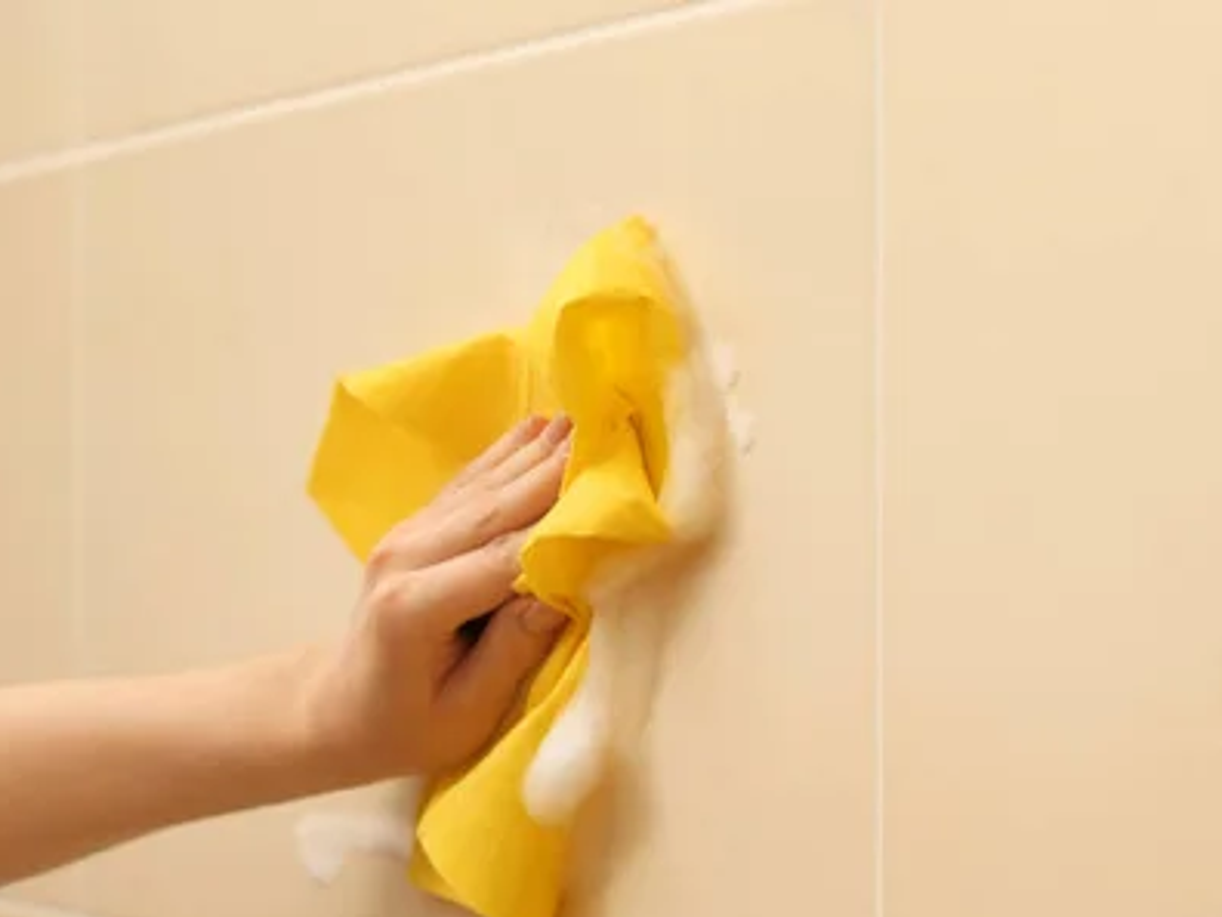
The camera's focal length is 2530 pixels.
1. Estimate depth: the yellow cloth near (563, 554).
~0.941 m
